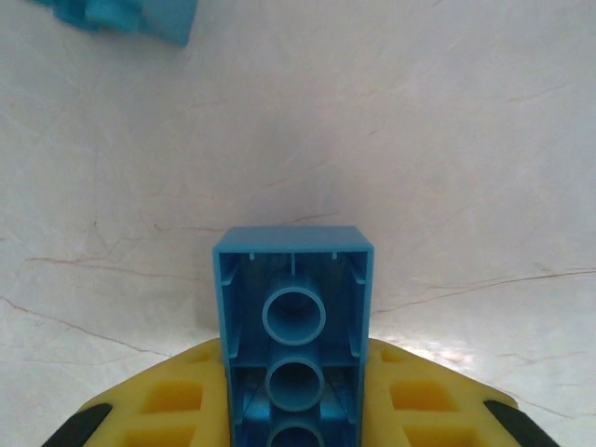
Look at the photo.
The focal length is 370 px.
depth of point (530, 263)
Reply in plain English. In this image, the depth of point (530, 263) is roughly 0.109 m.
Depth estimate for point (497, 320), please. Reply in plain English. From the lens, point (497, 320) is about 0.113 m away.
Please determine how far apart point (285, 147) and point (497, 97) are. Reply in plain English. Point (497, 97) lies at a distance from point (285, 147) of about 0.060 m.
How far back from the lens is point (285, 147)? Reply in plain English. Looking through the camera, point (285, 147) is about 0.101 m away.
